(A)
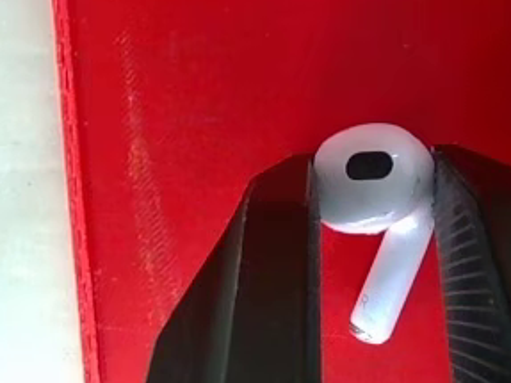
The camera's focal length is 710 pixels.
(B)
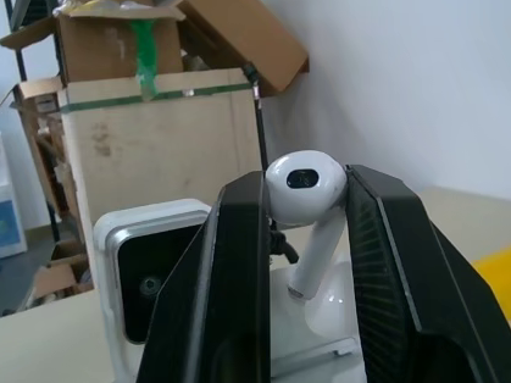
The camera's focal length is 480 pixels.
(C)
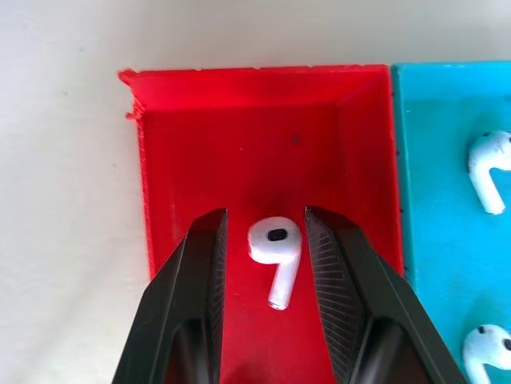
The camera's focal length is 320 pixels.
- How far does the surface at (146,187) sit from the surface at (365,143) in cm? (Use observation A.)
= 3.8
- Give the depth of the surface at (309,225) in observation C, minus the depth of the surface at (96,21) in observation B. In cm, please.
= -89.0
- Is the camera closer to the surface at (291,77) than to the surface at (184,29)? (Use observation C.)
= yes
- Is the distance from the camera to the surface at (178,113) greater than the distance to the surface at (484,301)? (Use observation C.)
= no
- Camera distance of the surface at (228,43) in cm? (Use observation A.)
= 11.3
